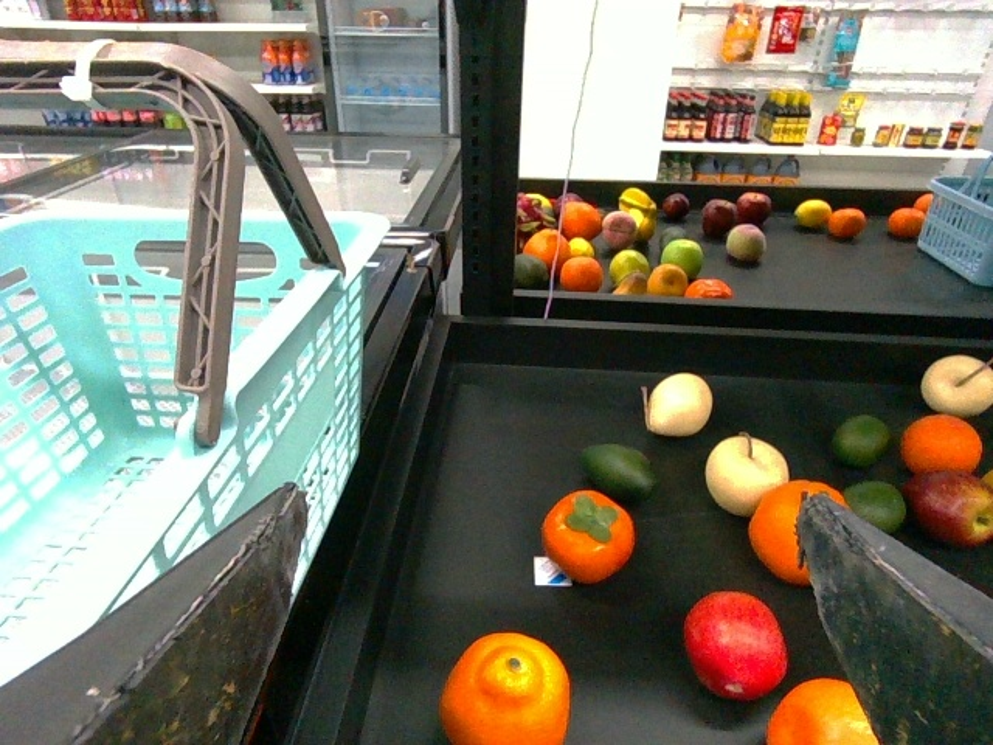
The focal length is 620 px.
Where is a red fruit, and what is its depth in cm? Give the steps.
Position in the image: (733, 635)
Edge pixels: (735, 592), (735, 699)
Span in pixels = 699 - 592 = 107 px
Physical span ~ 8.0 cm
Depth = focal length * physical span / span in pixels = 620 * 8.0 / 107 = 46.4 cm
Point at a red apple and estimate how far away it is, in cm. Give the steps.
Position in the image: (950, 503)
Edge pixels: (948, 471), (948, 544)
Span in pixels = 544 - 471 = 73 px
Physical span ~ 7.5 cm
Depth = focal length * physical span / span in pixels = 620 * 7.5 / 73 = 63.7 cm
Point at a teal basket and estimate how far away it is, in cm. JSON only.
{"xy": [112, 492], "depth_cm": 46.5}
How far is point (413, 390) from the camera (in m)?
0.762
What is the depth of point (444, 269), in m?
0.978
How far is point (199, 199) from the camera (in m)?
0.211
